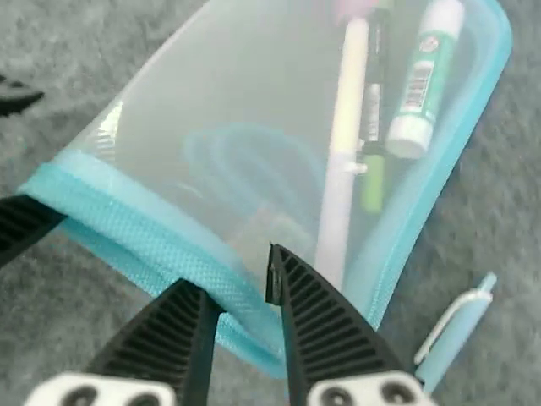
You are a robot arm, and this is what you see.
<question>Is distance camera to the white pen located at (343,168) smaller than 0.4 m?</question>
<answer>Yes</answer>
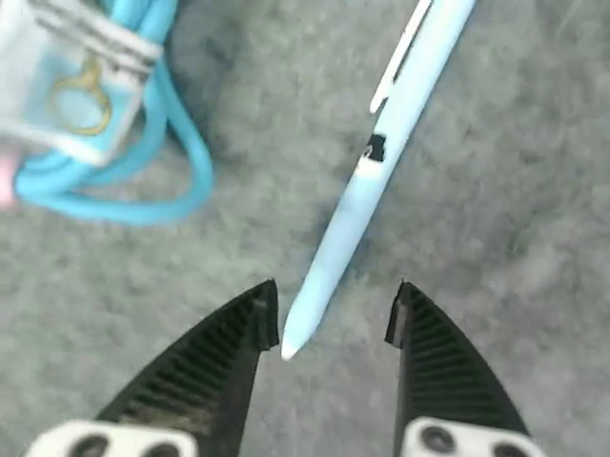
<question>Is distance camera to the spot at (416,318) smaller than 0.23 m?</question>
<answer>Yes</answer>
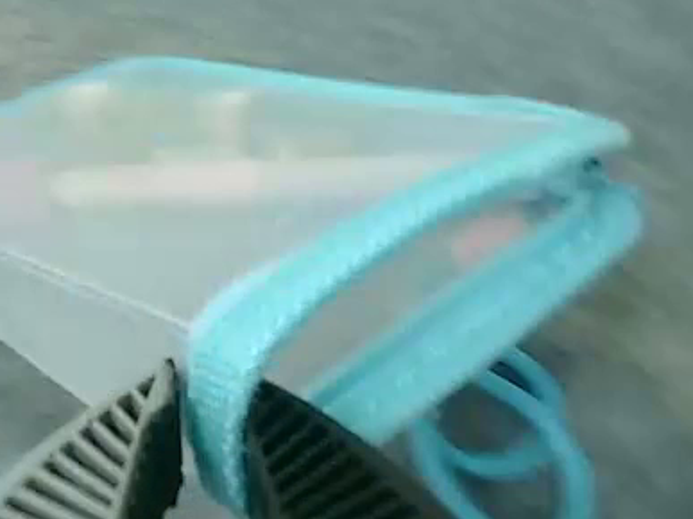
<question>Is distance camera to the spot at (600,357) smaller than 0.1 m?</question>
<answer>No</answer>
